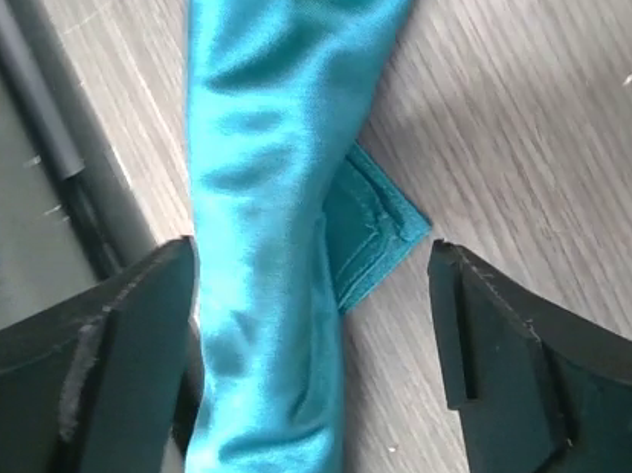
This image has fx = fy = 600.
Is the napkin @ (269, 142) less than 10cm from the camera? Write 1 for yes and 0 for no.
=> 0
What's the depth of pixel (229, 51) in this frame, in centimetres? Round it.
=> Approximately 17cm.
Given pixel (40, 206) and pixel (586, 180), return the one closer to the camera.
=> Closer: pixel (586, 180)
What distance separates pixel (586, 72) from the camera, in centimetres? Round it.
=> Around 16cm.
